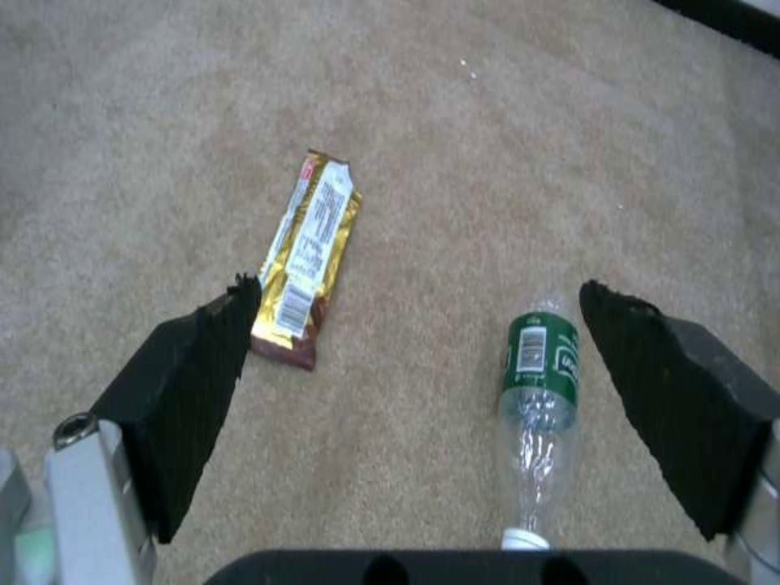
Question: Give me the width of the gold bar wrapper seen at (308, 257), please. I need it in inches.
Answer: I'd estimate 2.6 inches.

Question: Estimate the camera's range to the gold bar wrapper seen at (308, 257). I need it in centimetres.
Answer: Its depth is about 36.3 centimetres.

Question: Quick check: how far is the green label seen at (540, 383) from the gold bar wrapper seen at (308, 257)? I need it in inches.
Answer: About 8.4 inches, straight-line.

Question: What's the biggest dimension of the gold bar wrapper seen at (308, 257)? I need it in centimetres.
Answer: I'd say 19.2 centimetres.

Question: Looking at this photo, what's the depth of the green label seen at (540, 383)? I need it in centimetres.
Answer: Depth: 29.7 centimetres.

